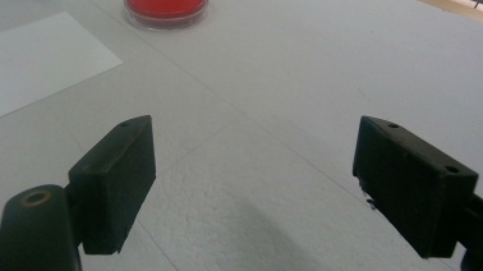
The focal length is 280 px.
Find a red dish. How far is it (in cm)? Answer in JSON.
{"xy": [165, 3], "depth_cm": 26.1}
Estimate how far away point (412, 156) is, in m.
0.070
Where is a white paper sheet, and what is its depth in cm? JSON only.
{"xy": [31, 60], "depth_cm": 21.2}
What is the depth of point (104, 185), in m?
0.063
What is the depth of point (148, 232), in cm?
13.2
